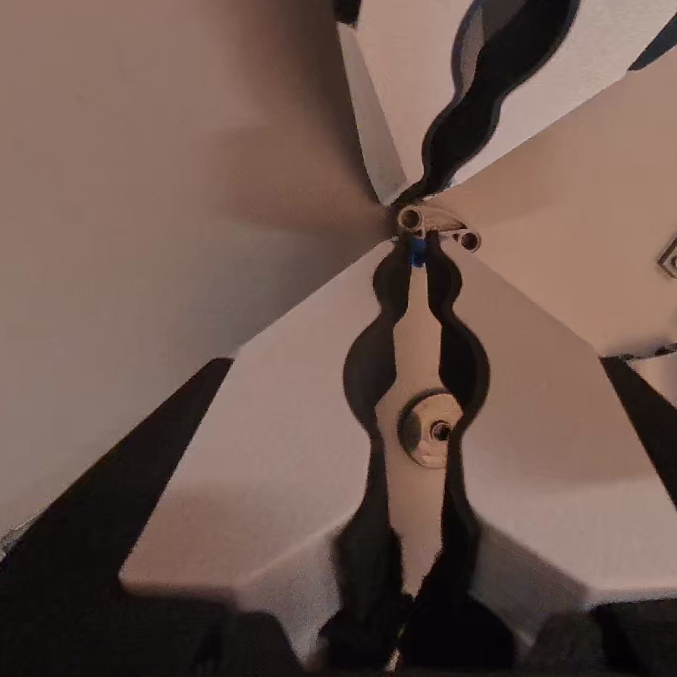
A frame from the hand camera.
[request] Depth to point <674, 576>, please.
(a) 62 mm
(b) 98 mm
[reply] a
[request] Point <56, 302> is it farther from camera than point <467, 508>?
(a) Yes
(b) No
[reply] a
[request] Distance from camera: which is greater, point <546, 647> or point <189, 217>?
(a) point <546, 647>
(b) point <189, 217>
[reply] b
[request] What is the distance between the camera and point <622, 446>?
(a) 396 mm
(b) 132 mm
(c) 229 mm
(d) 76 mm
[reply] d
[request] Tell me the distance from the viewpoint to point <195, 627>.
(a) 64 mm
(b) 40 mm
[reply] a
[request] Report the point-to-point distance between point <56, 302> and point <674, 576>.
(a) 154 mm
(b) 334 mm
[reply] a
